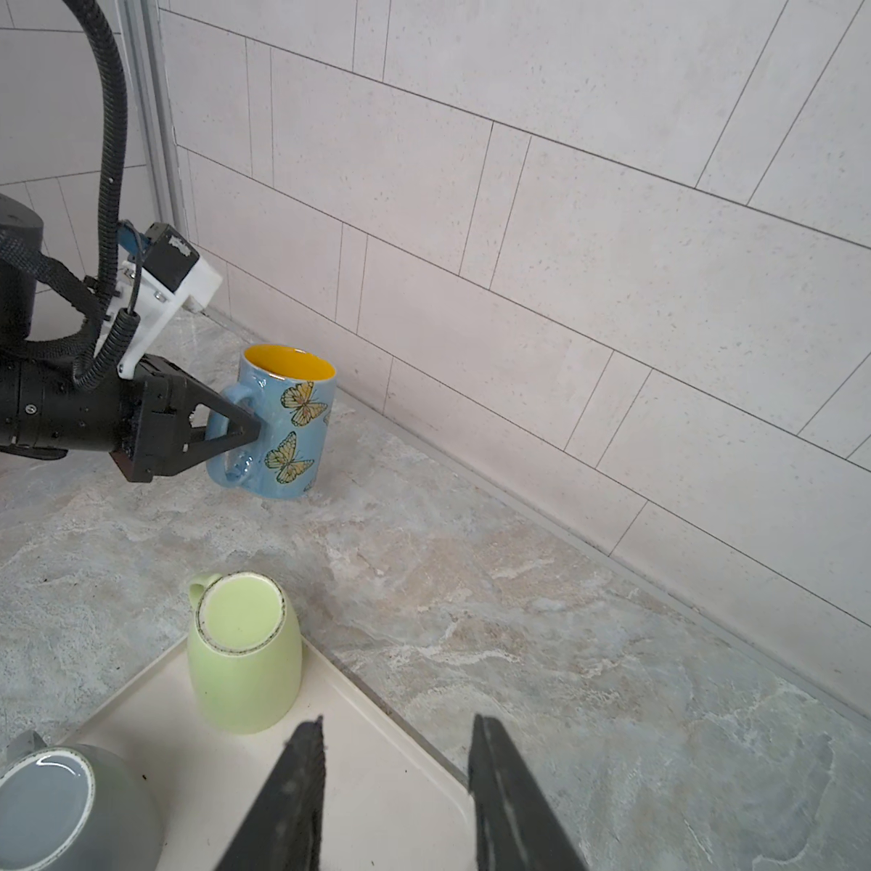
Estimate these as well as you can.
> In gripper-forward terms, how far away is the light green ceramic mug at pixel (244, 639) from the tips? Measure in centimeters. Answer in JSON.
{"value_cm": 17.3}
> Distance between end-effector fingertips and the grey ceramic mug at pixel (65, 814)? Measure in centimeters. Answer in JSON.
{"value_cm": 24.4}
> how far do the fingers have to go forward to get to the handle at pixel (239, 394)
Measure in centimeters. Answer in JSON.
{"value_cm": 31.3}
